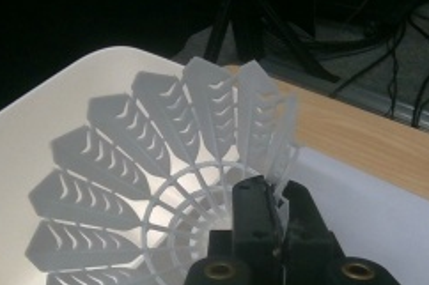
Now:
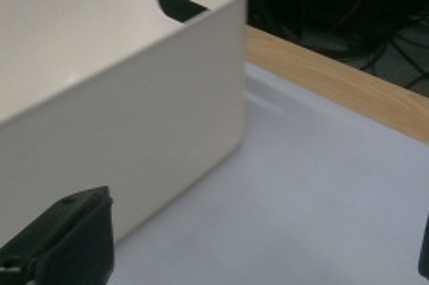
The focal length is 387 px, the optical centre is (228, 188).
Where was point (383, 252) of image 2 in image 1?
out of view
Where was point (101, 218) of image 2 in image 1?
on the gripper
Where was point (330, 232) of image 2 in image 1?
out of view
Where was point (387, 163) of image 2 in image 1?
out of view
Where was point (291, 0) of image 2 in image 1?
out of view
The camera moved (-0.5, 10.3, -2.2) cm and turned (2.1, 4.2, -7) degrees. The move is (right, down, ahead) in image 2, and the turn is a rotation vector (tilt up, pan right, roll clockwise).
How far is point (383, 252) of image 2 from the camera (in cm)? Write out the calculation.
In image 1: out of view, so can't triangulate
Depth ≈ 28.5 cm
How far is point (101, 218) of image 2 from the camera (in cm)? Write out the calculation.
In image 1: it moves with the camera, so can't triangulate
Depth ≈ 8.6 cm
